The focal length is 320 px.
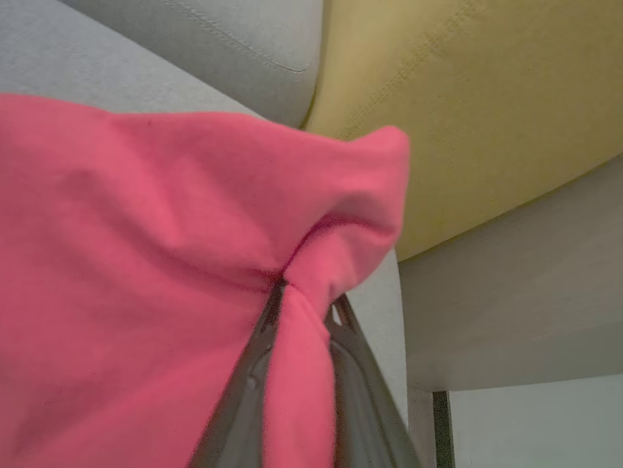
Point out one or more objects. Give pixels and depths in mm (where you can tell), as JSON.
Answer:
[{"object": "garment", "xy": [83, 247]}, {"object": "yellow cushion", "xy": [504, 98], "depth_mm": 337}]

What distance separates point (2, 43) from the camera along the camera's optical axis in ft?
0.66

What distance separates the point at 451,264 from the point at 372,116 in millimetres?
297

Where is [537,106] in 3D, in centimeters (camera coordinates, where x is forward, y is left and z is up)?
(33.9, -23.4, 13.1)

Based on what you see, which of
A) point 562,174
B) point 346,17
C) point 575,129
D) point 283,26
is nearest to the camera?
point 575,129

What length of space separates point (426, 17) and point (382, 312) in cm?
30.8

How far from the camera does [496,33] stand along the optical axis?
303 mm

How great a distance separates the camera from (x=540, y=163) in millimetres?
393

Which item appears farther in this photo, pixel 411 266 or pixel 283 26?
pixel 411 266

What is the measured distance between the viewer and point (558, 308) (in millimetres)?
393

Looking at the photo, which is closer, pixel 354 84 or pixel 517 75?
pixel 517 75

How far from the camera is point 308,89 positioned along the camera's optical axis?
487 millimetres

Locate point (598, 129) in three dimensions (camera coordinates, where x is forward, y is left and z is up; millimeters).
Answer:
(355, -315, 115)

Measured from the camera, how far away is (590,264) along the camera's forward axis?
0.38 m

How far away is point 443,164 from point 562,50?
15.0 cm

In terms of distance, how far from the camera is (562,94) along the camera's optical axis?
0.33 meters

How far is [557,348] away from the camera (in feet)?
1.39

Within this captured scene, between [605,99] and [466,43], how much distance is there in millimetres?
157
